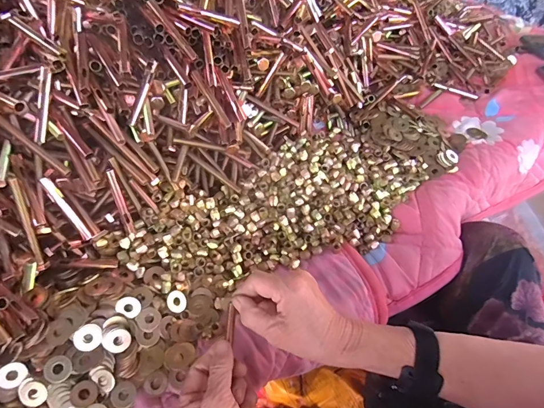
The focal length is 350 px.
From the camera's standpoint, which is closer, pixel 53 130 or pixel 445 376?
pixel 445 376

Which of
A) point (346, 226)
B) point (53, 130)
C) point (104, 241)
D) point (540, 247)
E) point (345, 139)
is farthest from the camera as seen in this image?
point (540, 247)

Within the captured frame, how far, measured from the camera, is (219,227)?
0.46 meters

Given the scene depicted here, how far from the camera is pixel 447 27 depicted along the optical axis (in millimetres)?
751

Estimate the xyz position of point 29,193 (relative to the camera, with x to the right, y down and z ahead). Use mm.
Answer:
(-264, -12, 382)

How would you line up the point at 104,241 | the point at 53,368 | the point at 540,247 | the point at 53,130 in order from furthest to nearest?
the point at 540,247
the point at 104,241
the point at 53,130
the point at 53,368

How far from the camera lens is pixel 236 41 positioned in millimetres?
482

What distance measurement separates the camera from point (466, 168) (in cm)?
55.4

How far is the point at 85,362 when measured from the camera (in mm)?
361

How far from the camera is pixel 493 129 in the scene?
24.49 inches

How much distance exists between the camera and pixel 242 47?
0.48m

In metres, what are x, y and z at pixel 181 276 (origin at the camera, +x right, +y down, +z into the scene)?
(-0.109, 0.088, 0.423)

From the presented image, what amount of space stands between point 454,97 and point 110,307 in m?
0.69

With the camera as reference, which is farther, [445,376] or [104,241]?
[104,241]

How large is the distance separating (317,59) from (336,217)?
26.8 centimetres

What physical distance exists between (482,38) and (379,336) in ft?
2.40

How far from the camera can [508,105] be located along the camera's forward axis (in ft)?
2.17

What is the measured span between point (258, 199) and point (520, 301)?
365 millimetres

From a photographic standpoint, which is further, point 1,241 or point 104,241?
point 104,241

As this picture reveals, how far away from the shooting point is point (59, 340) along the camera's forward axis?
35.5 cm

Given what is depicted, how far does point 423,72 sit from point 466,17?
0.22m

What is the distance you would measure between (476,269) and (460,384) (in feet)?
0.69

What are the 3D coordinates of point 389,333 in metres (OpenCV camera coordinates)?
(0.112, 0.123, 0.336)
